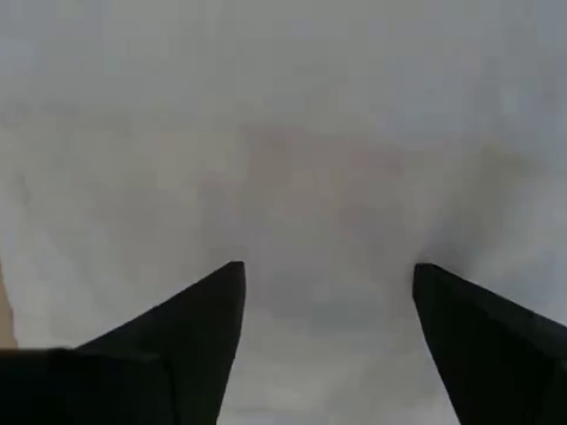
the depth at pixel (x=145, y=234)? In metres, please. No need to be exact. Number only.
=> 0.13
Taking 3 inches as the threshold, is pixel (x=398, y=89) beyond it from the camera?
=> Yes.
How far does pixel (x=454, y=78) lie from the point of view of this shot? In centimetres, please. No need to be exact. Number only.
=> 10
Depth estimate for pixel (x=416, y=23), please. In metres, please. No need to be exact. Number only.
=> 0.10
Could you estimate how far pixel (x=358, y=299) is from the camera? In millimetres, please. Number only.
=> 123
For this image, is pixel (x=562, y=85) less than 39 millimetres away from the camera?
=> No.
